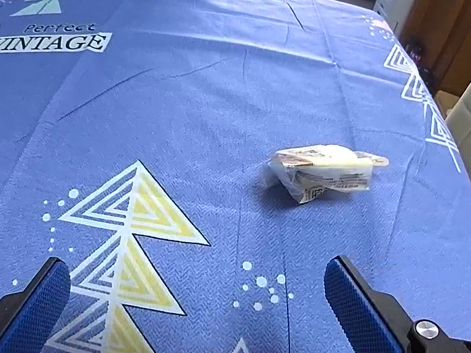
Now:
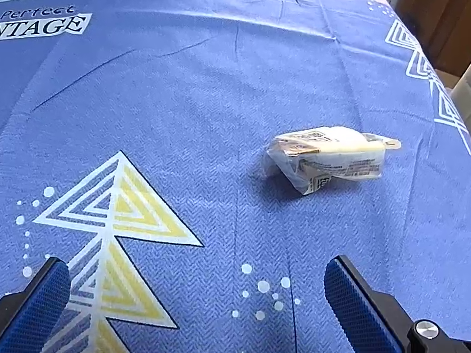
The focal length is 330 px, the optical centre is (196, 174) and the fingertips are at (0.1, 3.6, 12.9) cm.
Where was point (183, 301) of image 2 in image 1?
[191, 291]
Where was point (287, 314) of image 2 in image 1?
[281, 307]
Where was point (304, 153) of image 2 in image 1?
[300, 165]
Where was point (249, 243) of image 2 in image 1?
[250, 245]
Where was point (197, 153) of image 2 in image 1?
[206, 165]
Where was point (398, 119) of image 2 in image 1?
[390, 138]
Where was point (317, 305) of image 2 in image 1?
[309, 299]
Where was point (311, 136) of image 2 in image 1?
[307, 152]
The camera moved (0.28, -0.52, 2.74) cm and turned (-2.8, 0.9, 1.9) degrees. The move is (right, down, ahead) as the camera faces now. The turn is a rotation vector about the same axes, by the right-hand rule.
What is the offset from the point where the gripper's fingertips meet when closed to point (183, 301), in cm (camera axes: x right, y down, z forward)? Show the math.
Match in image 1: (191, 291)
Lens distortion: small
Corrected for the turn = (191, 291) rotated by (2.8, -0.9, -1.9) degrees = (189, 273)
Parallax in y = 273 - 301 = -28 px
Pixels from centre = 273 - 174 = 99 px
Depth = (focal length · move down - pixels from centre · move ahead) / parallax = (330 · (-0.52) - 99 · 2.74) / (-28) = (-171.6 - 271.26) / (-28) = -442.86 / (-28) = 15.8 cm
Right of the camera ≈ -0.6 cm
Down from the camera ≈ 6.4 cm
From the fingertips = (right, down, depth) - fingertips = (-0.6, 6.4, 15.8) - (0.1, 3.6, 12.9) = (-0.7, 2.8, 2.9) cm
Would closing now pinch that exact spot? no
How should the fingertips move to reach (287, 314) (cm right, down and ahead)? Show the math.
Match in image 1: (281, 307)
Lens distortion: large, but it has little effect on this depth
Corrected for the turn = (281, 307) rotated by (2.8, -0.9, -1.9) degrees = (278, 285)
Parallax in y = 285 - 314 = -29 px
Pixels from centre = 285 - 174 = 111 px
Depth = (focal length · move down - pixels from centre · move ahead) / parallax = (330 · (-0.52) - 111 · 2.74) / (-29) = (-171.6 - 304.14) / (-29) = -475.74 / (-29) = 16.4 cm
Right of the camera ≈ 5.0 cm
Down from the camera ≈ 7.7 cm
From the fingertips = (right, down, depth) - fingertips = (5.0, 7.7, 16.4) - (0.1, 3.6, 12.9) = (4.9, 4.1, 3.5) cm
Would closing now pinch that exact spot? no
